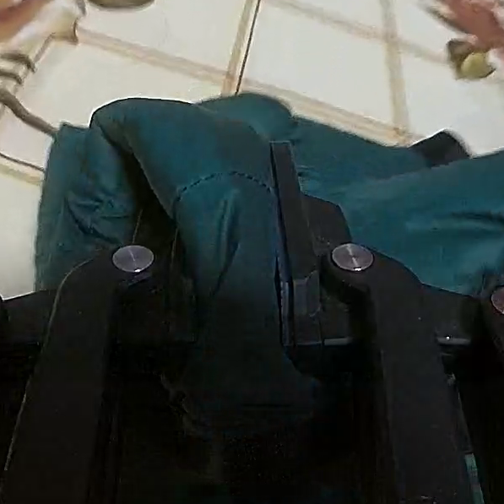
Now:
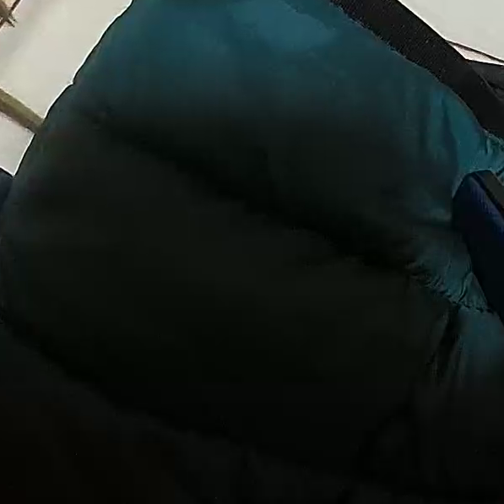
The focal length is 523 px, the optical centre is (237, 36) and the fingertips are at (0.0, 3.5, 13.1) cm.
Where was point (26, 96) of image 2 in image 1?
[47, 118]
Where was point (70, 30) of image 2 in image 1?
[72, 80]
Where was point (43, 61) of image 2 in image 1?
[56, 98]
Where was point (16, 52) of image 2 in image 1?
[37, 90]
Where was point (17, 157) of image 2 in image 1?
[45, 155]
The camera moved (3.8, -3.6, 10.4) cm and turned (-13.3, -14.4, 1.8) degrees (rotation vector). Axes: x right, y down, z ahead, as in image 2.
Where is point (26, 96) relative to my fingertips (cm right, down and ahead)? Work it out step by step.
Same point in image 1: (47, 118)
Lens distortion: large, but it mostly cancels out here
Without the rotation = (47, 118) rotated by (13.3, 14.4, -1.8) degrees = (188, -2)
Shift in x = 188 − 26 = 162 px
Pixels from centre = 188 − 237 = -49 px
Depth = (focal length × move right − pixels from centre × move ahead) / shift = (523 × 3.8 − (-49) × 10.4) / 162 = (1987.4 − (-509.6)) / 162 = 2497 / 162 = 15.4 cm
Right of the camera ≈ -6.6 cm
Down from the camera ≈ 1.9 cm
From the fingertips = (right, down, depth) − fingertips = (-6.6, 1.9, 15.4) − (0.0, 3.5, 13.1) = (-6.6, -1.6, 2.3) cm
If I closed now, would that point be between the fingertips? no
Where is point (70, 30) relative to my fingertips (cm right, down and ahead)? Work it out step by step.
Same point in image 1: (72, 80)
Lens distortion: small
Without the rotation = (72, 80) rotated by (13.3, 14.4, -1.8) degrees = (208, -39)
Shift in x = 208 − 70 = 138 px
Pixels from centre = 208 − 237 = -29 px
Depth = (focal length × move right − pixels from centre × move ahead) / shift = (523 × 3.8 − (-29) × 10.4) / 138 = (1987.4 − (-301.6)) / 138 = 2289 / 138 = 16.6 cm
Right of the camera ≈ -5.5 cm
Down from the camera ≈ -0.2 cm
From the fingertips = (right, down, depth) − fingertips = (-5.5, -0.2, 16.6) − (0.0, 3.5, 13.1) = (-5.5, -3.7, 3.5) cm
If I closed now, would that point be between the fingertips? no
